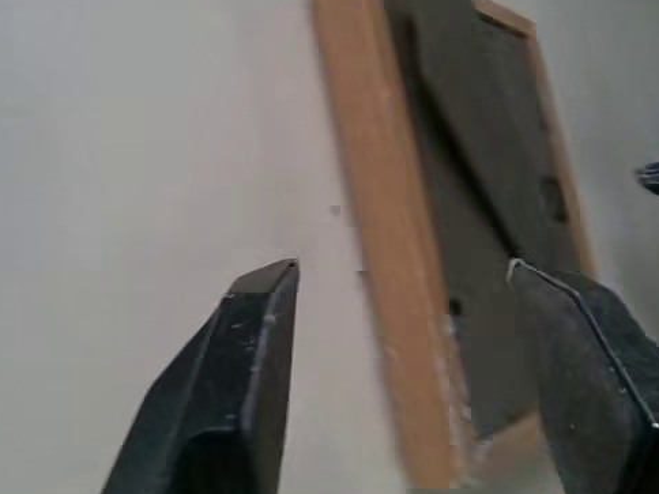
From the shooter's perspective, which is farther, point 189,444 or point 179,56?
point 179,56

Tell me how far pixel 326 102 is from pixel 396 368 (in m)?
0.093

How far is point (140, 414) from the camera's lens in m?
0.065

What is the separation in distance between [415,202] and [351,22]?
6.3 centimetres

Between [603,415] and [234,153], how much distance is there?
0.396ft

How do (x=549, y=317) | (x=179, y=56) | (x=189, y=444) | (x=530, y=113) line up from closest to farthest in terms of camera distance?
(x=189, y=444)
(x=549, y=317)
(x=179, y=56)
(x=530, y=113)

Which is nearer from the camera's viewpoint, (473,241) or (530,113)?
(473,241)

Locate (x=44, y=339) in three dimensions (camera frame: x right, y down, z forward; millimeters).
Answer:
(-59, 19, 114)

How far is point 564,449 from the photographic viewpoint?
0.245 ft

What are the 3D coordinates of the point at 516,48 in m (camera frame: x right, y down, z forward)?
(0.089, -0.095, 0.251)

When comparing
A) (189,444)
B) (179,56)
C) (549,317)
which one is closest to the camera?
(189,444)

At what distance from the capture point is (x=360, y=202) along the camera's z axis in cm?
17.6

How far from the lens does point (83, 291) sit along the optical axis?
12.1 cm

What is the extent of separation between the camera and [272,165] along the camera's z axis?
166 mm

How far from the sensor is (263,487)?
66 millimetres

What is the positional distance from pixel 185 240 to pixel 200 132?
3.2cm

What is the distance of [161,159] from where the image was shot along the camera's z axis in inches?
5.53

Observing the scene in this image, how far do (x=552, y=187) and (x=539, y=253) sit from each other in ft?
0.157

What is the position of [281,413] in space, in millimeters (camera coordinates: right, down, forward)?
(-7, 25, 81)

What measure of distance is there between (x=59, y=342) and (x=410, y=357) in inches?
3.81

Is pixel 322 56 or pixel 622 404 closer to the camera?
pixel 622 404

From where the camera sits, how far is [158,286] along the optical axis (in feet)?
0.434

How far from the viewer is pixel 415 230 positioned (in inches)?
6.37
